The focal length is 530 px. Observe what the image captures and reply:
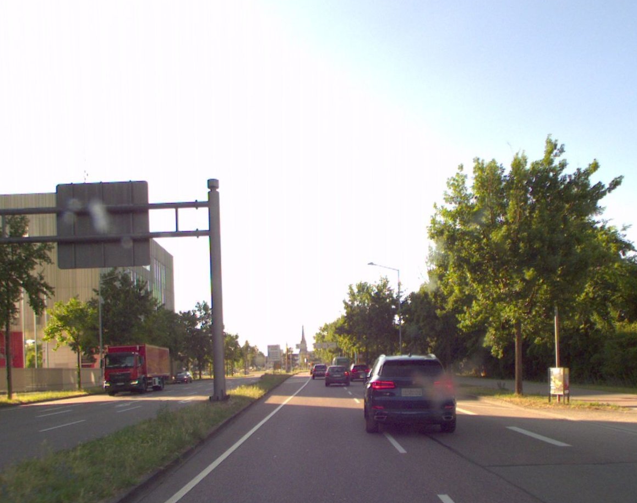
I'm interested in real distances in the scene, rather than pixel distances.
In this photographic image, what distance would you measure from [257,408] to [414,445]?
9949mm

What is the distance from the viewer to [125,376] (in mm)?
34960

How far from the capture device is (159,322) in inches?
2299

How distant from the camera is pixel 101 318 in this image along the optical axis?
1881 inches

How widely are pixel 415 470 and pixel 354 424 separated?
19.7 feet

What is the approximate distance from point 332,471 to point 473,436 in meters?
4.70

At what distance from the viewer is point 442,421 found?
1014cm

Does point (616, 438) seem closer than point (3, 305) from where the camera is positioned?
Yes

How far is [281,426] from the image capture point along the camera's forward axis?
41.8ft

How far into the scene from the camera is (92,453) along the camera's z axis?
6.65 m

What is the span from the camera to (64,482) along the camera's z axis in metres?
5.45

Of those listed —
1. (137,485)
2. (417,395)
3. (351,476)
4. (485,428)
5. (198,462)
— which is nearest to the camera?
(137,485)

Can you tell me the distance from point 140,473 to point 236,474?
1.37 metres

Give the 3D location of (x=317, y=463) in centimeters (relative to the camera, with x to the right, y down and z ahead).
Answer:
(-2, 326, 790)

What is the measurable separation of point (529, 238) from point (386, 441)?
1177 centimetres

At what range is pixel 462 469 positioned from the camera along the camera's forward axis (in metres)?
7.36

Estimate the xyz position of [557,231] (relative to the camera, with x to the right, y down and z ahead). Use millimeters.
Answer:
(8549, -585, 19880)

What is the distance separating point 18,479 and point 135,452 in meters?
1.93

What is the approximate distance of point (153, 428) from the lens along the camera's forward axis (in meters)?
10.3

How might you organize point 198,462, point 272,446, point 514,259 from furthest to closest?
point 514,259 > point 272,446 > point 198,462

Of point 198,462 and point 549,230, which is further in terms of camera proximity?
point 549,230

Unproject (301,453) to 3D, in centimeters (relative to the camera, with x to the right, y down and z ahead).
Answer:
(-31, 347, 886)

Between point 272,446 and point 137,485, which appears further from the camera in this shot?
point 272,446
